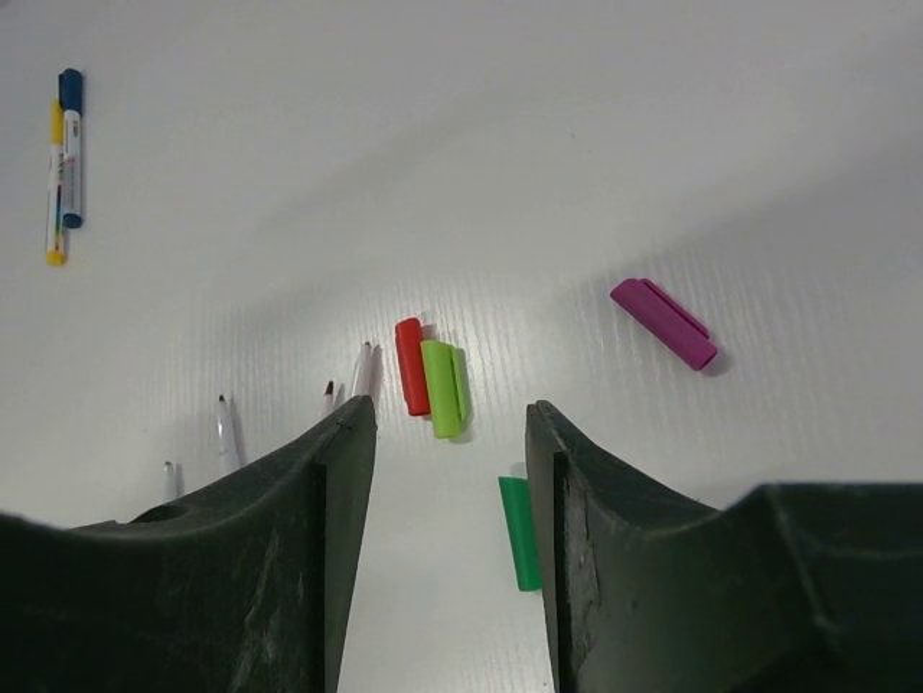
Prompt: If the picture were rotated 90 degrees to the left, would the red cap at column 408, row 331 sit below or above the magenta cap at column 645, row 302?
Response: below

Prompt: In standard image coordinates, where y grows downward, which of the red cap at column 408, row 331 or the green pen cap at column 514, row 490 has the larger y value?
Response: the green pen cap

Prompt: If the magenta cap at column 645, row 302 were moved across to the opposite side of the gripper, which way would it go in the image, left or right?
Response: left

